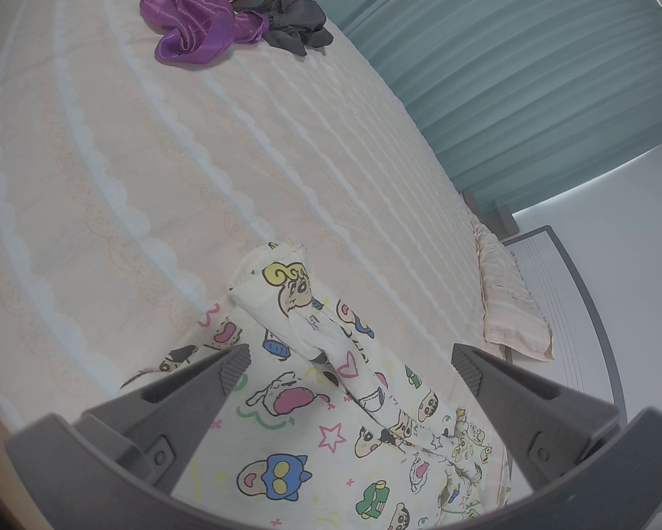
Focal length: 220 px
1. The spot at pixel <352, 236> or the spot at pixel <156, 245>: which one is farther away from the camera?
spot at pixel <352, 236>
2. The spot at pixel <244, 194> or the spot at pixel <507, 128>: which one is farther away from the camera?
spot at pixel <507, 128>
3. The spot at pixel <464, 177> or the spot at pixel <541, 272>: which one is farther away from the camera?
spot at pixel <464, 177>
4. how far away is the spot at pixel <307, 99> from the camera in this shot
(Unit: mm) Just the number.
295
